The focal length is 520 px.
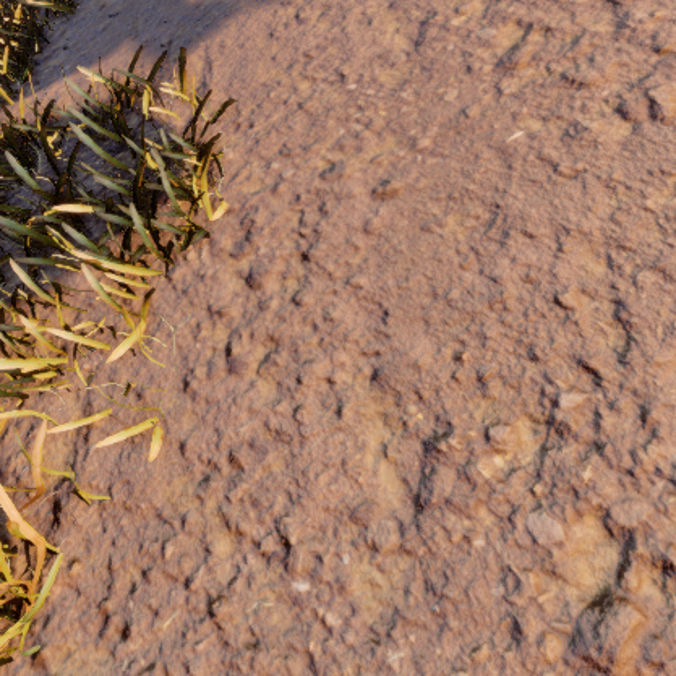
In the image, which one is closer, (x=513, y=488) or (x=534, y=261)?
(x=513, y=488)

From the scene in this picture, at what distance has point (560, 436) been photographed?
11.5 feet

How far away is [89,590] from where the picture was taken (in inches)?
160

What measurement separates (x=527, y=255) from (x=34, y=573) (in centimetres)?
445

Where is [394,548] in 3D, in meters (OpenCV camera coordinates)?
(0.38, 1.34, 3.55)

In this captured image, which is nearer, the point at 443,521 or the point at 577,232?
the point at 443,521

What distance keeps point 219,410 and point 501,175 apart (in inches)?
127

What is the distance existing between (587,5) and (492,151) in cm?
219

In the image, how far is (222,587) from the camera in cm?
379

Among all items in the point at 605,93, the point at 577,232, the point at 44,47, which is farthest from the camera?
the point at 44,47

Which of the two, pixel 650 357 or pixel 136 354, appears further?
pixel 136 354

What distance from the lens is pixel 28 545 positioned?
4180 millimetres

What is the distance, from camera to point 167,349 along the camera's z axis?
15.9ft

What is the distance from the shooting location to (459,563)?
3398mm

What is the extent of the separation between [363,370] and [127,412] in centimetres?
214

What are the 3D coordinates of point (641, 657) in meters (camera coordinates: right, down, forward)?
(1.62, 1.68, 2.95)

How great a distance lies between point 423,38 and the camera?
5.73m

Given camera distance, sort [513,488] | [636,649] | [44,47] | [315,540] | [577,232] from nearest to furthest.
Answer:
[636,649]
[513,488]
[315,540]
[577,232]
[44,47]

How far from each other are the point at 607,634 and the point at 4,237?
7.22m

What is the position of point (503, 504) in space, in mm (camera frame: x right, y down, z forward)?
(1068, 1046, 3458)

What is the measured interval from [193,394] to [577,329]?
10.3ft

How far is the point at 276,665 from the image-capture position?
3.48 m

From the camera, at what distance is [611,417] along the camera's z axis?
3456 millimetres
